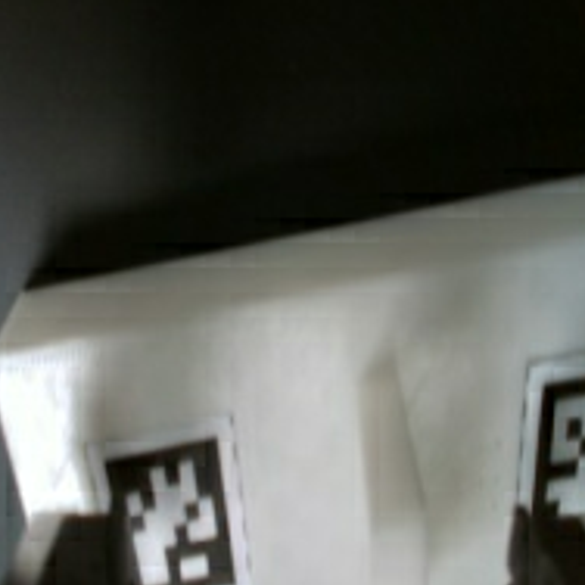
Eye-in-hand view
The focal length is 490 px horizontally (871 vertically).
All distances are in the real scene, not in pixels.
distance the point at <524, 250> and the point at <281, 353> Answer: I get 3.9cm.
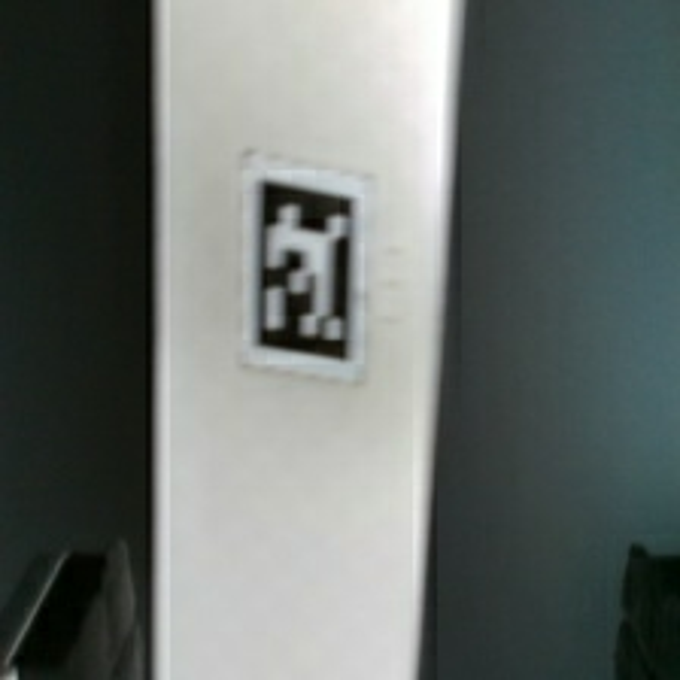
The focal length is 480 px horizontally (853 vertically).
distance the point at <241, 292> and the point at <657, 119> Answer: I get 11.9cm.
